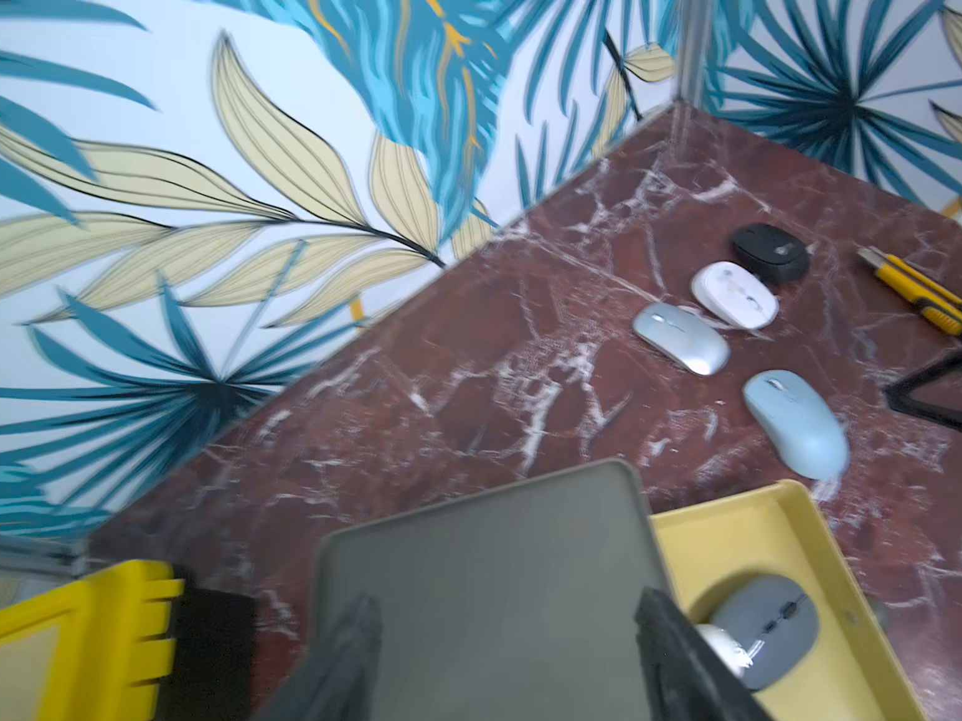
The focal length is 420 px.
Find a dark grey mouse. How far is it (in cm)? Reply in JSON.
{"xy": [768, 616], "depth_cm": 34.4}
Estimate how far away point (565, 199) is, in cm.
68.3
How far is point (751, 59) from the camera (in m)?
0.653
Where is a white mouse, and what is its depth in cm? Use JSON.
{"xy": [727, 289], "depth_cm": 50.5}
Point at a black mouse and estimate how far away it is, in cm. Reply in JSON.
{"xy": [768, 250], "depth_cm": 52.1}
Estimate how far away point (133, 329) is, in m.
0.477
